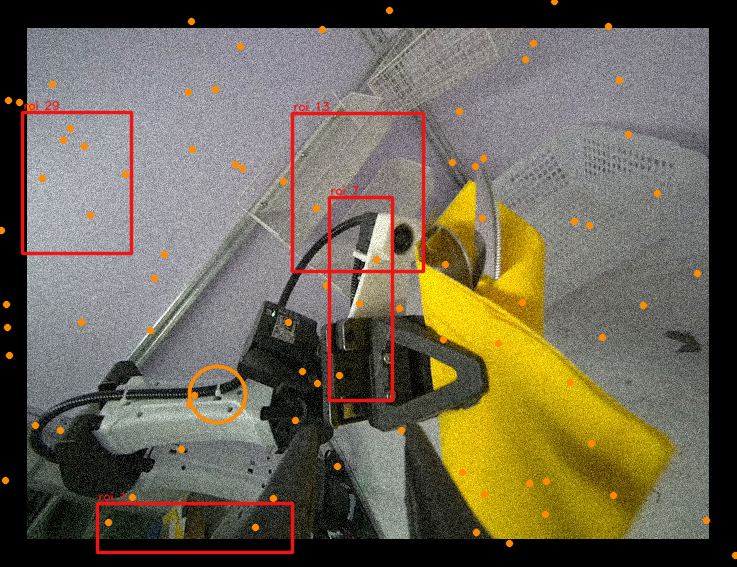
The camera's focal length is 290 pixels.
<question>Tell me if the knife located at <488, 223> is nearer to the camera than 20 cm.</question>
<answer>yes</answer>
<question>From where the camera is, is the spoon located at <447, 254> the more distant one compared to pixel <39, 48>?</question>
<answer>no</answer>
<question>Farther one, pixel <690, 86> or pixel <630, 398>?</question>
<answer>pixel <690, 86></answer>
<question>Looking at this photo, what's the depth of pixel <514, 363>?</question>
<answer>11.8 cm</answer>
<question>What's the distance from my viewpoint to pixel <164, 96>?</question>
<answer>50.8 cm</answer>
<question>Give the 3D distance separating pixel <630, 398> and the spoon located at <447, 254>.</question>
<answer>35.4 cm</answer>
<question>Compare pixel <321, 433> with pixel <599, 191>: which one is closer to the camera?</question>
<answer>pixel <321, 433></answer>
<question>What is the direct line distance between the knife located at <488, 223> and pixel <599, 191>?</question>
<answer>53.2 cm</answer>
